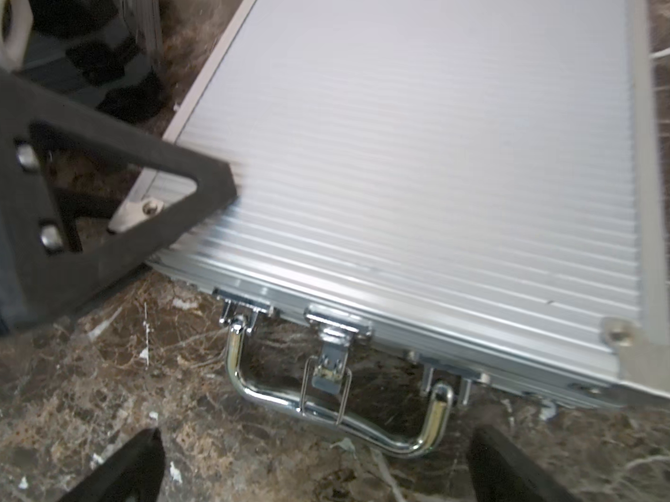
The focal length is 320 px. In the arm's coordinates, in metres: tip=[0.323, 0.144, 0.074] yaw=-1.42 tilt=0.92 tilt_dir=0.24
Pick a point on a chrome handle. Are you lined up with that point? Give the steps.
Chrome handle: pixel (291, 402)
Where the gripper would land if lowered vertically: (333, 438)
Error right in the image: about -0.020 m
Error up in the image: about 0.014 m
Image right, in the arm's axes = (cos(yaw), sin(yaw)) = (cos(-1.42), sin(-1.42)) = (0.150, -0.989)
Image up, in the arm's axes = (-sin(yaw), cos(yaw)) = (0.989, 0.150)
Move = error right * image right + error up * image up = -0.020 * (0.150, -0.989) + 0.014 * (0.989, 0.150) = (0.011, 0.022) m
Target = tip + move = (0.323, 0.144) + (0.011, 0.022) = (0.334, 0.166) m
Length of the move = sqrt(0.011^2 + 0.022^2) = 0.025 m
Lined up (within 0.02 m)? 0.025 >= 0.02, so no
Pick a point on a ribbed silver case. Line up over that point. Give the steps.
Ribbed silver case: pixel (429, 122)
Where the gripper would land if lowered vertically: (333, 438)
Error right in the image: about 0.049 m
Error up in the image: about 0.116 m
Image right, in the arm's axes = (cos(yaw), sin(yaw)) = (cos(-1.42), sin(-1.42)) = (0.150, -0.989)
Image up, in the arm's axes = (-sin(yaw), cos(yaw)) = (0.989, 0.150)
Move = error right * image right + error up * image up = 0.049 * (0.150, -0.989) + 0.116 * (0.989, 0.150) = (0.122, -0.031) m
Target = tip + move = (0.323, 0.144) + (0.122, -0.031) = (0.445, 0.113) m
Length of the move = sqrt(0.122^2 + (-0.031)^2) = 0.126 m
Lined up before moving (within 0.02 m)? 0.126 >= 0.02, so no
